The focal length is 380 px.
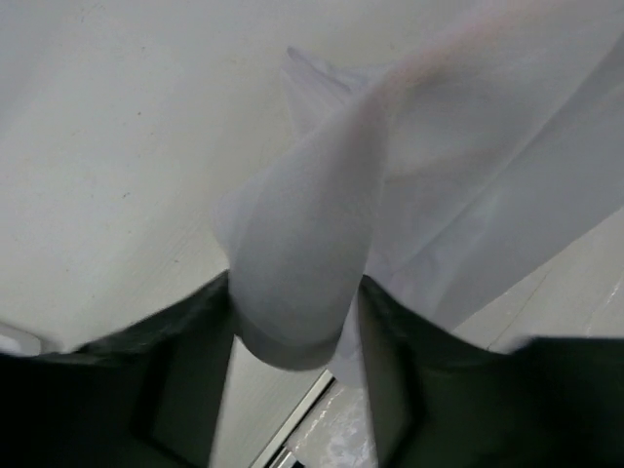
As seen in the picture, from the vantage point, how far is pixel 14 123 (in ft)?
1.156

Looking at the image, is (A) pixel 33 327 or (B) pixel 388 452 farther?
(A) pixel 33 327

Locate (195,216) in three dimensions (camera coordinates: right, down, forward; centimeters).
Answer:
(-10.6, -1.9, 34.7)

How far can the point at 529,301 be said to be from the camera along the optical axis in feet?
1.123

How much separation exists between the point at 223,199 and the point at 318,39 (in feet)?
0.582

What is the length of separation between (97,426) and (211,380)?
51 millimetres

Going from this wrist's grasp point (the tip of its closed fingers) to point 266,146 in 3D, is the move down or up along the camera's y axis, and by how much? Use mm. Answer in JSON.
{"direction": "up", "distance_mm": 100}

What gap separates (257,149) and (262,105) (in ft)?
0.139

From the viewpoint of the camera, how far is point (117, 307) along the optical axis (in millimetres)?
339

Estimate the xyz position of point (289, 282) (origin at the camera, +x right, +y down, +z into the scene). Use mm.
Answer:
(-7, 15, 126)

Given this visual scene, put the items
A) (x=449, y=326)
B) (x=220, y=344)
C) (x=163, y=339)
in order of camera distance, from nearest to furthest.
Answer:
1. (x=163, y=339)
2. (x=220, y=344)
3. (x=449, y=326)

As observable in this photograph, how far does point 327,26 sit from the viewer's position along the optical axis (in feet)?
1.195

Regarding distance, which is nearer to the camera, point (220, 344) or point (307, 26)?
point (220, 344)

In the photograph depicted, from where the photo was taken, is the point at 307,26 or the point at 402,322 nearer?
the point at 402,322

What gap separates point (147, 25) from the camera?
1.188ft

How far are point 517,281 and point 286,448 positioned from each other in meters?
0.253

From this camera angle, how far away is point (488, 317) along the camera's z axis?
13.38 inches

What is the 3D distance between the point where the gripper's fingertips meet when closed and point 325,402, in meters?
0.224

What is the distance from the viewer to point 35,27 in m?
0.361

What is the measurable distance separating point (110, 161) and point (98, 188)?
27mm

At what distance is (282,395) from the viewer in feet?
1.098

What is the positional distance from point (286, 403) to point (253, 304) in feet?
0.782

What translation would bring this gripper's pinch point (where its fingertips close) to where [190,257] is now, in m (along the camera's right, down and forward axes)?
(-0.103, 0.002, 0.194)

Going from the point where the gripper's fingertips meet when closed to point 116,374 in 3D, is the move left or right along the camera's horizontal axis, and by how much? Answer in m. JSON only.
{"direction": "left", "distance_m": 0.023}

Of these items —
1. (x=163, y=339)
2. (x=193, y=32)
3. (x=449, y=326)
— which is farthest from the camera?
(x=193, y=32)

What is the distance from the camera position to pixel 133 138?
0.352 m

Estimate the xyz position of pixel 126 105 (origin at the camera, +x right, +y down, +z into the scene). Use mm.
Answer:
(-174, -123, 355)
